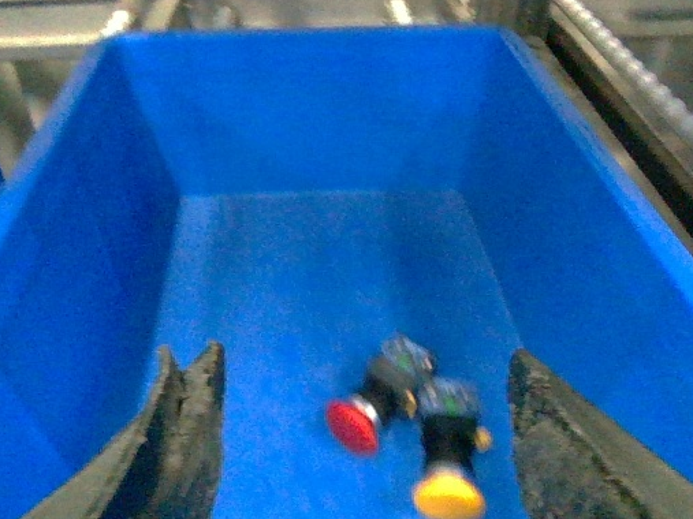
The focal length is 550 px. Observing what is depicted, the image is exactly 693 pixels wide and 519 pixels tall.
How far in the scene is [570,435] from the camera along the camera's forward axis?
3.08 inches

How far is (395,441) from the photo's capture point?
0.374 metres

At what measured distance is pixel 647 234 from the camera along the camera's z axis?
0.288 metres

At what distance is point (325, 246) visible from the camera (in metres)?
0.525

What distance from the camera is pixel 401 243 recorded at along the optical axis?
52.9cm

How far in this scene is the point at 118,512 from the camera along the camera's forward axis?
6.3cm

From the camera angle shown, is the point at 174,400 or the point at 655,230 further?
the point at 655,230

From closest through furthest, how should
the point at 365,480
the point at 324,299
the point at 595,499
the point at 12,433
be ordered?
the point at 595,499 → the point at 12,433 → the point at 365,480 → the point at 324,299

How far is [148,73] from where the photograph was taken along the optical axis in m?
0.489

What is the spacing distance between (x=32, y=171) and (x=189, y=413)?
292mm

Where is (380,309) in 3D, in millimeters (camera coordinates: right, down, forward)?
(29, 42, 471)

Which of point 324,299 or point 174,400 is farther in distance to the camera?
point 324,299

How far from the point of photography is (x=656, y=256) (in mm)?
275

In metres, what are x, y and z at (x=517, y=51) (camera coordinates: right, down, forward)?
(0.148, -0.181, 0.472)

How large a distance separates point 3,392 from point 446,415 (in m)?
0.243

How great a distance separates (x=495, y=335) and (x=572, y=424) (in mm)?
383

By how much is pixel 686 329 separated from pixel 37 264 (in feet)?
1.088

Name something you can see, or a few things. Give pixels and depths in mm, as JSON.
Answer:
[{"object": "red button", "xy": [357, 421], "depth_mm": 353}]
